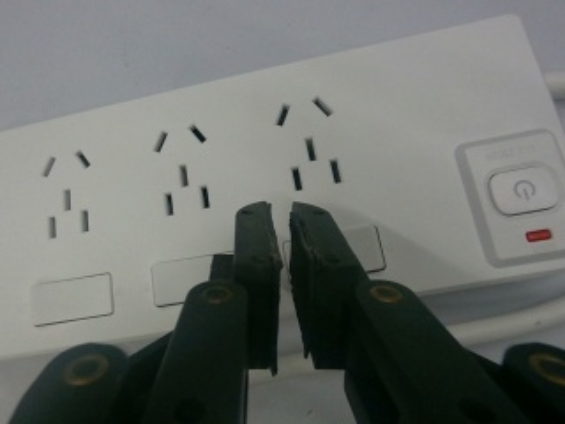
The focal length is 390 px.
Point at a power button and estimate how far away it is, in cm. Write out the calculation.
Position in the image: (523, 189)
Endpoints: (491, 197), (557, 184)
Apparent size = √((557 − 491)² + (197 − 184)²) = 67 px
Real size ≈ 1.9 cm
Depth = focal length × real size ÷ apparent size = 390 × 1.9 ÷ 67 = 11.1 cm
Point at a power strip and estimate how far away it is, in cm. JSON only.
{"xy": [399, 133], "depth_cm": 12.4}
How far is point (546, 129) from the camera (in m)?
0.12
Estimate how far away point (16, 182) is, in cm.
14.4
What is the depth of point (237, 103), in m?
0.14
